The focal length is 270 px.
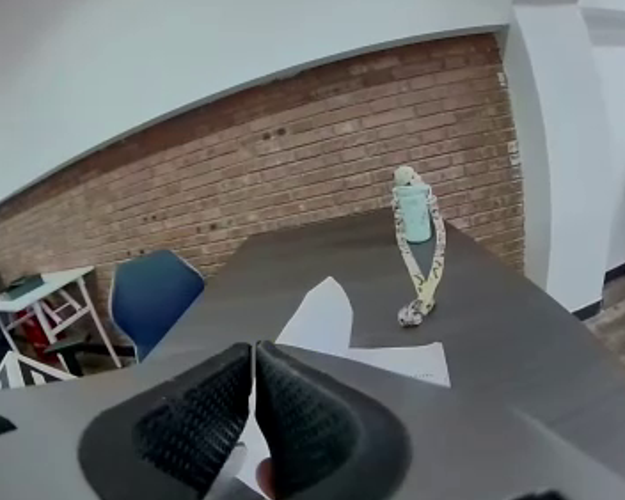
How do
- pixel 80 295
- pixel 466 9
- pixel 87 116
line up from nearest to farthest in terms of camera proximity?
pixel 466 9, pixel 87 116, pixel 80 295

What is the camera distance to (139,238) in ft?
4.588

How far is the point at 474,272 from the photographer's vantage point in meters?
0.611

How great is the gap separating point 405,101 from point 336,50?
0.396 m

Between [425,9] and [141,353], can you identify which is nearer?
[425,9]

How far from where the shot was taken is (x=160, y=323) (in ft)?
3.651

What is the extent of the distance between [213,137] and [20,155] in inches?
58.58

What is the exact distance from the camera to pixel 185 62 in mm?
917

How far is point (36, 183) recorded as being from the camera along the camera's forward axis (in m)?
1.277

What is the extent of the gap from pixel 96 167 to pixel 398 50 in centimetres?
179.4

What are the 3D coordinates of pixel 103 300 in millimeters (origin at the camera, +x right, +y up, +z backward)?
(-1511, -433, -1607)

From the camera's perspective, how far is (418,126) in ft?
3.760

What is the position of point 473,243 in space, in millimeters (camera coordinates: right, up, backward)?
(461, 8, -745)

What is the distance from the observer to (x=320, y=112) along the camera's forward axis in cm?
113.2

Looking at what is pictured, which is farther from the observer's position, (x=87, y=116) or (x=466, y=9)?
(x=87, y=116)

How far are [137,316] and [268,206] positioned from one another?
83.3cm

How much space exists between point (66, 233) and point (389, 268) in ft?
6.811

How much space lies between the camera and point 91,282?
155.9 cm

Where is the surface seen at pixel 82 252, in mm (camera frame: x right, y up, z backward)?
(-1612, -74, -1468)

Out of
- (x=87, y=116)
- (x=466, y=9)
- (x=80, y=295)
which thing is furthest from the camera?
(x=80, y=295)

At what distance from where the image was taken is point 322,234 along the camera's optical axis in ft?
3.663

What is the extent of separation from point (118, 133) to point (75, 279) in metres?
1.060

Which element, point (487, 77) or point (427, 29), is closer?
point (427, 29)
